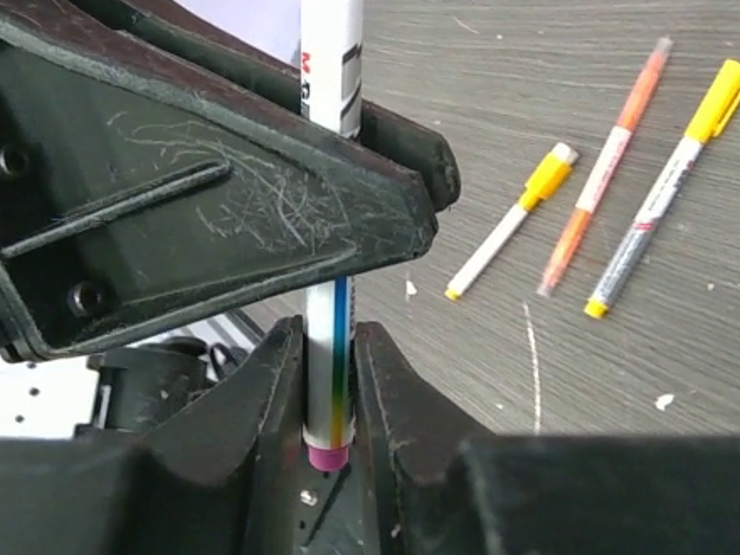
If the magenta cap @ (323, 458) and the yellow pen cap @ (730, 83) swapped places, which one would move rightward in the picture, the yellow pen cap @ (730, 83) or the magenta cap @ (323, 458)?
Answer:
the magenta cap
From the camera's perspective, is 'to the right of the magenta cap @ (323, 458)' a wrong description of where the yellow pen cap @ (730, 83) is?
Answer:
no
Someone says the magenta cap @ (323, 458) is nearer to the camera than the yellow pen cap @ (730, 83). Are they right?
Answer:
yes
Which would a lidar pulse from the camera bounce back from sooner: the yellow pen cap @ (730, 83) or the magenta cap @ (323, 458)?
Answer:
the magenta cap
